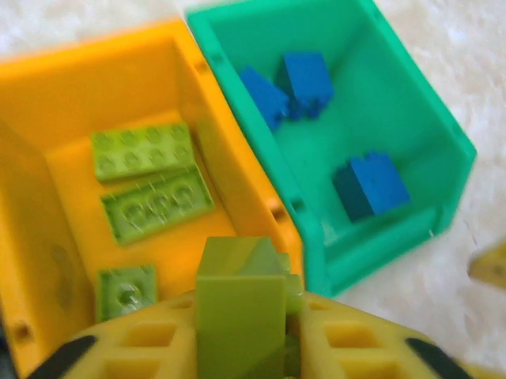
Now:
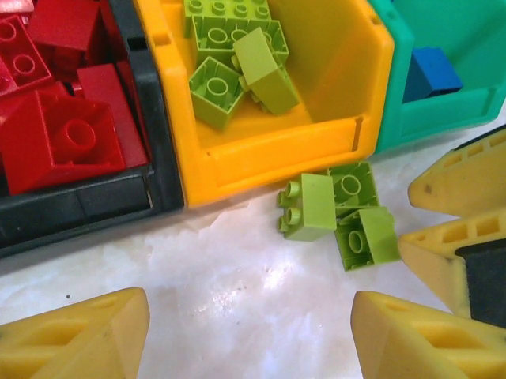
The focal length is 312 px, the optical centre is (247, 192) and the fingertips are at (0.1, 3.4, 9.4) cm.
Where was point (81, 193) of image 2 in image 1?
out of view
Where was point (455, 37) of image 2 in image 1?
[401, 144]
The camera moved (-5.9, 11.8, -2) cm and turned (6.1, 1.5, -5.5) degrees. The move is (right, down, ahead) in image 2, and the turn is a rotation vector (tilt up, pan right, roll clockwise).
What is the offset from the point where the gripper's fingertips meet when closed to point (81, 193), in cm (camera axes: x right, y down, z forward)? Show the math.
Match in image 1: out of view, so can't triangulate
Estimated depth ~ 13.1 cm
Right of the camera = (x - centre x) * depth / focal length = (81 - 247) * 13.1 / 312 = -7.0 cm
Down from the camera = (y - centre y) * depth / focal length = (193 - 192) * 13.1 / 312 = 0.0 cm
Offset = (right, down, depth) - fingertips = (-7.0, 0.0, 13.1) - (0.1, 3.4, 9.4) = (-7.1, -3.4, 3.7) cm
Between the fingers? no
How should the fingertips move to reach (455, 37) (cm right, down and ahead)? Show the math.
Match in image 1: (401, 144)
Lens distortion: small
Without the rotation = (401, 144) rotated by (-6.1, -1.5, 5.5) degrees = (392, 192)
Shift in y = 192 - 37 = 155 px
Pixels from centre = 192 - 192 = 0 px
Depth = (focal length * move down - pixels from centre * move ahead) / shift = (312 * 11.8 - 0 * (-2)) / 155 = (3681.6 - 0) / 155 = 3681.6 / 155 = 23.8 cm
Right of the camera ~ 16.1 cm
Down from the camera ~ -12.0 cm
Offset = (right, down, depth) - fingertips = (16.1, -12.0, 23.8) - (0.1, 3.4, 9.4) = (16.0, -15.4, 14.4) cm
Between the fingers? no
